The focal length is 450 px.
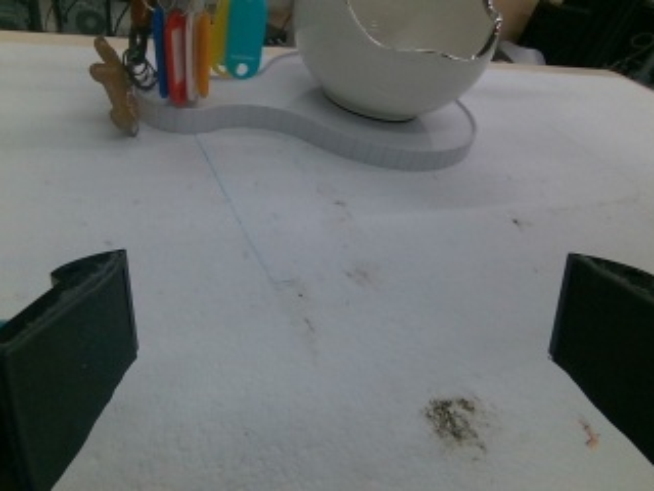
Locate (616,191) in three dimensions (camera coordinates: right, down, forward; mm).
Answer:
(225, -42, 359)

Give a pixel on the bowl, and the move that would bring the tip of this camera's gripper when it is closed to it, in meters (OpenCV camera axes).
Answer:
[397, 62], offset (0.038, -0.114, 0.146)

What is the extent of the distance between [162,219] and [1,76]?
0.554 ft

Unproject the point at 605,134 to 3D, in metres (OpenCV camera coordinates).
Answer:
(0.279, -0.112, 0.461)

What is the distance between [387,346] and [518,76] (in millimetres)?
481

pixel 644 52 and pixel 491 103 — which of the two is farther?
pixel 644 52

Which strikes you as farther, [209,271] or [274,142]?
[274,142]

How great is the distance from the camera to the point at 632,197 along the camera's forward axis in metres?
0.36

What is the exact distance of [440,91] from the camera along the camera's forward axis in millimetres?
280

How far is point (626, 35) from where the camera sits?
2810mm

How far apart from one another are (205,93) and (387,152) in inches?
4.66

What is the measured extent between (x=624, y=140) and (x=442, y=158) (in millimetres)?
269

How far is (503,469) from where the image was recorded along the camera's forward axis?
15.5cm

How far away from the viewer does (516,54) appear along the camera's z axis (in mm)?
2237

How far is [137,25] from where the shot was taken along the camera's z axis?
0.24 meters

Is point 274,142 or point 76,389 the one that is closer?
point 76,389

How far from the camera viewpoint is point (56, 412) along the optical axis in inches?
2.42

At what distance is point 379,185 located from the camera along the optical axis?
276mm
